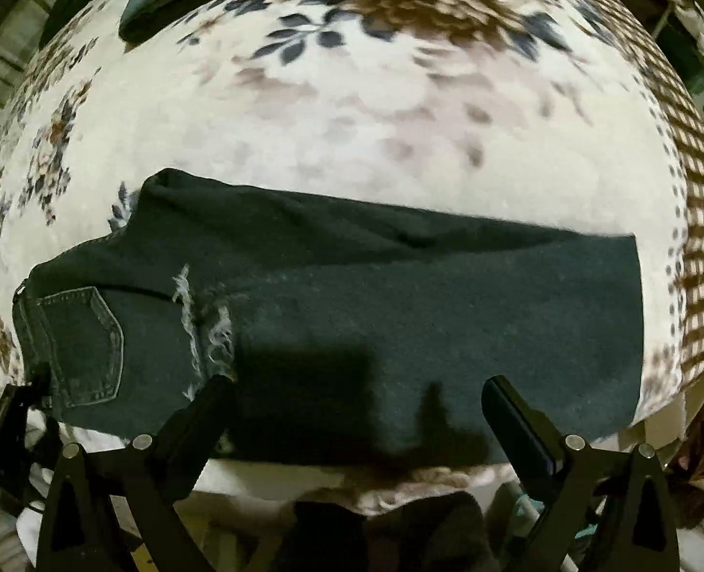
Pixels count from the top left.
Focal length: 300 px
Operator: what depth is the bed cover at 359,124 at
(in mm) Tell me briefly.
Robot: Somewhere near 193 mm.
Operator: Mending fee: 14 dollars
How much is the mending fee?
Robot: The mending fee is 14 dollars.
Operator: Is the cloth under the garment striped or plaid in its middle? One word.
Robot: Floral
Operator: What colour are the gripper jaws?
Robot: Black
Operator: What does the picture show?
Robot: A pair of dark, ripped jeans lies folded on a flower-patterned cover, with two black gripper jaws in front.
